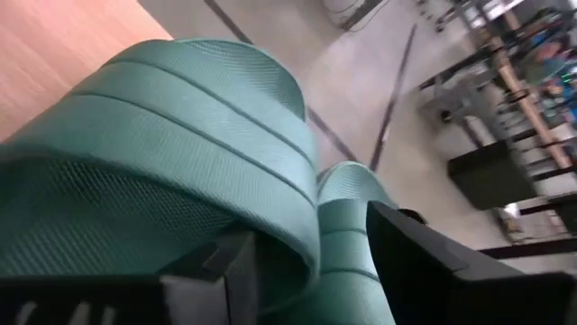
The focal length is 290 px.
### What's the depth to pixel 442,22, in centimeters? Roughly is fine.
Looks like 509 centimeters.

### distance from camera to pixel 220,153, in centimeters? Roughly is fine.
The camera is 10 centimeters from pixel 220,153.

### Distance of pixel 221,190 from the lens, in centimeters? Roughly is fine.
It's 9 centimeters away.

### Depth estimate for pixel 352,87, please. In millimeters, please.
Maybe 2418 millimeters.

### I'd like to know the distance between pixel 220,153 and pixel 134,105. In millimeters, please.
Around 31 millimeters, point to point.

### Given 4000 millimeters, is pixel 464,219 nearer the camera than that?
Yes.

